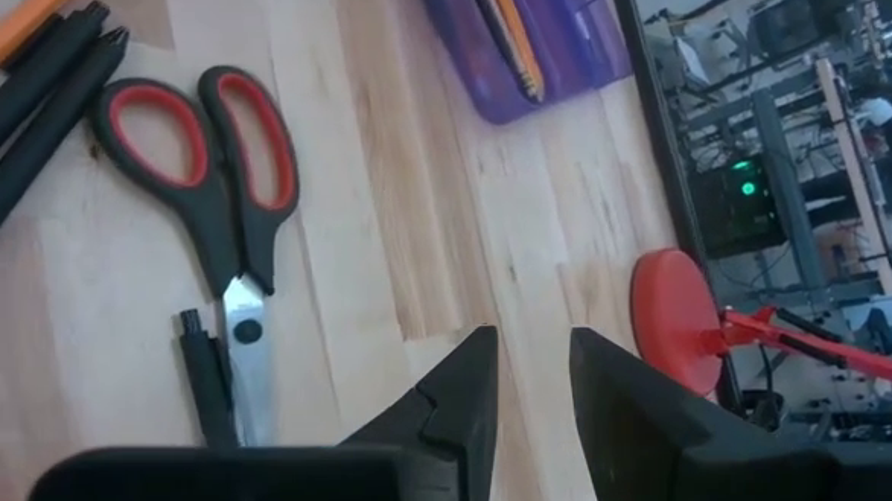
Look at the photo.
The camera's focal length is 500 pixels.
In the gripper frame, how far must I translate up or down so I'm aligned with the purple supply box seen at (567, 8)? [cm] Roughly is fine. up: 11 cm
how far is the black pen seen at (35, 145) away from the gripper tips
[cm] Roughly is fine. 18 cm
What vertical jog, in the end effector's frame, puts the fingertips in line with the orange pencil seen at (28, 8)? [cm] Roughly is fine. up: 8 cm
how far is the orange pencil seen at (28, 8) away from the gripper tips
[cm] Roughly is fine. 22 cm
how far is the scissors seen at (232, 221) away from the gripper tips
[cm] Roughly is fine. 16 cm
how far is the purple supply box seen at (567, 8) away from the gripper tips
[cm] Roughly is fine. 42 cm
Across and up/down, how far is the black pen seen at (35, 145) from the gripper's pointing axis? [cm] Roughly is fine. left: 16 cm and up: 3 cm
